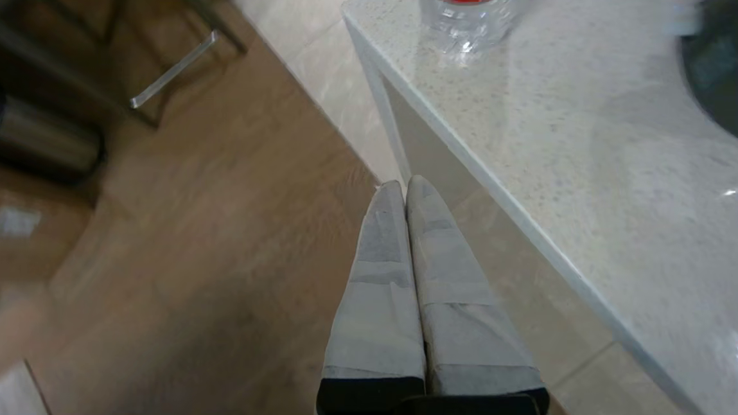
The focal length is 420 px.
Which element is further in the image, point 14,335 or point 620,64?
point 14,335

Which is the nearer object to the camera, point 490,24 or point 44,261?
point 490,24

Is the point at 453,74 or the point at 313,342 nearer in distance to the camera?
the point at 453,74

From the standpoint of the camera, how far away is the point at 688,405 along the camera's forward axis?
0.24 meters

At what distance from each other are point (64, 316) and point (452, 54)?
5.158ft

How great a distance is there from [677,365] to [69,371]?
1.63 m

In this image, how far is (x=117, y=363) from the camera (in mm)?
1276

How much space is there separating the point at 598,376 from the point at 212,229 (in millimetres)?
1148

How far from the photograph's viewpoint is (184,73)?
1.44 metres

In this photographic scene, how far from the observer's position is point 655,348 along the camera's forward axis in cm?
24.7

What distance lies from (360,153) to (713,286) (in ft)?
3.46

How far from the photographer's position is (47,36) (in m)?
1.60

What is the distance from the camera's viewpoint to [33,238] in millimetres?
1256

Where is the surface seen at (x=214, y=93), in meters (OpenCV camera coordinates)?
(-0.523, -0.383, 1.398)

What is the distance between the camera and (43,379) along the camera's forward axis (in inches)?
52.07

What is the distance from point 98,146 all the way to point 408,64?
1488 mm

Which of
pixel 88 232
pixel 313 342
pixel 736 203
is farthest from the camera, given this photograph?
pixel 88 232

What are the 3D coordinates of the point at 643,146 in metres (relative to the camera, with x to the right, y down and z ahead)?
(0.179, -0.040, 0.273)

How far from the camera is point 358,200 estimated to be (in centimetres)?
121.7

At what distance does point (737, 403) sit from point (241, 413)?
119.1cm

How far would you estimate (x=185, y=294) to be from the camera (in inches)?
50.00

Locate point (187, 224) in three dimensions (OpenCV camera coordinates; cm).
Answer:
(-58.1, 5.5, 131.6)

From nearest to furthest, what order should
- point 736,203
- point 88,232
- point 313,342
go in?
point 736,203, point 313,342, point 88,232
